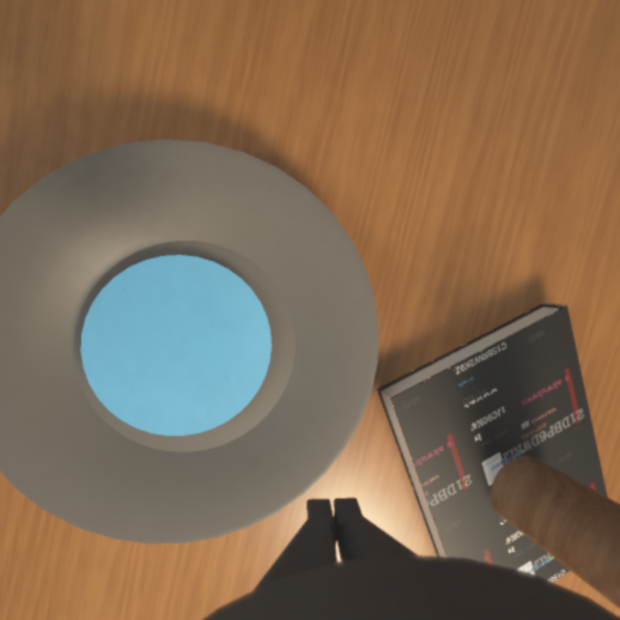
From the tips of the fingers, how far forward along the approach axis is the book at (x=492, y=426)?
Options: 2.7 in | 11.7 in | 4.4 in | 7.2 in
4.4 in
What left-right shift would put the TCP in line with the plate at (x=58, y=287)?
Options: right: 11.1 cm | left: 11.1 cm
left: 11.1 cm
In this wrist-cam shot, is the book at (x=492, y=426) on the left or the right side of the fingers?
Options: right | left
right
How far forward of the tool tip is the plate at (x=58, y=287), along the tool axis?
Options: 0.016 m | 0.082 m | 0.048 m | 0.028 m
0.048 m
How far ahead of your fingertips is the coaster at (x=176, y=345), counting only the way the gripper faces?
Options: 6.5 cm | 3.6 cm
6.5 cm
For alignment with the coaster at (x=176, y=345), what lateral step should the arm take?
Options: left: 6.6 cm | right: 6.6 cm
left: 6.6 cm
